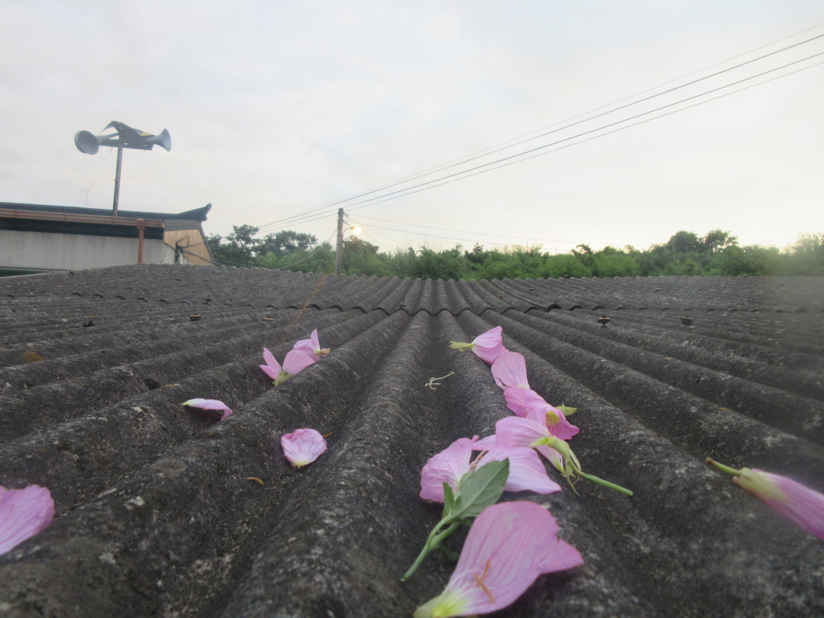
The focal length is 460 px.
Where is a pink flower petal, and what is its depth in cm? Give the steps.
Position in the image: (522, 469)
Endpoints: (489, 450), (560, 490)
Size in the image = √((560 - 489)² + (490 - 450)²) = 81 px
Physical size ≈ 3.2 cm
Depth = focal length · physical size / size in the image = 460 · 3.2 / 81 = 18.2 cm
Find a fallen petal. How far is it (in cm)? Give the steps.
Position in the image: (446, 469)
Endpoints: (422, 497), (475, 436)
Size in the image = √((475 - 422)² + (497 - 436)²) = 81 px
Physical size ≈ 3.2 cm
Depth = focal length · physical size / size in the image = 460 · 3.2 / 81 = 18.2 cm
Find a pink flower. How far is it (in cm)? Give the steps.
Position in the image: (463, 464)
Endpoints: (422, 471), (545, 469)
Size in the image = √((545 - 422)² + (471 - 469)²) = 123 px
Physical size ≈ 5.0 cm
Depth = focal length · physical size / size in the image = 460 · 5.0 / 123 = 18.7 cm
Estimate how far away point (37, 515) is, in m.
0.177
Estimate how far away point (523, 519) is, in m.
0.167
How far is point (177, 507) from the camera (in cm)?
18.1
